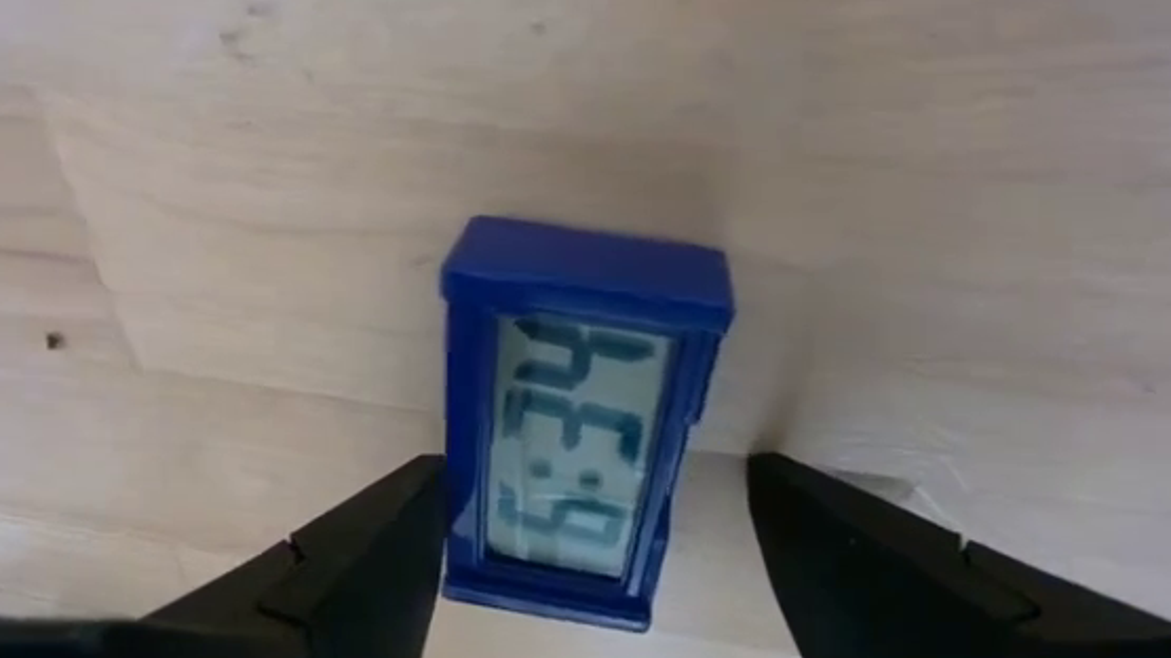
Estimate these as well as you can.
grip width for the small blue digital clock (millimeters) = 32
